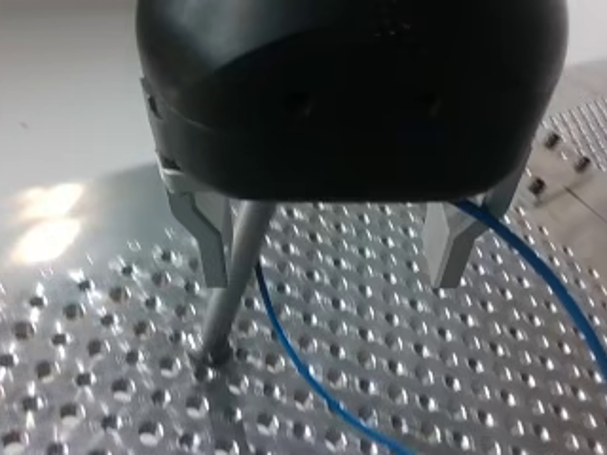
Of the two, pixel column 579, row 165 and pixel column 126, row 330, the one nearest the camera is pixel column 126, row 330.
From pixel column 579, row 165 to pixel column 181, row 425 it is 385 millimetres.
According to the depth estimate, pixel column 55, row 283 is 240 millimetres from the camera.
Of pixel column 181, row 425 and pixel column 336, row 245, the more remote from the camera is pixel column 336, row 245.
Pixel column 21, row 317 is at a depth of 224 millimetres.
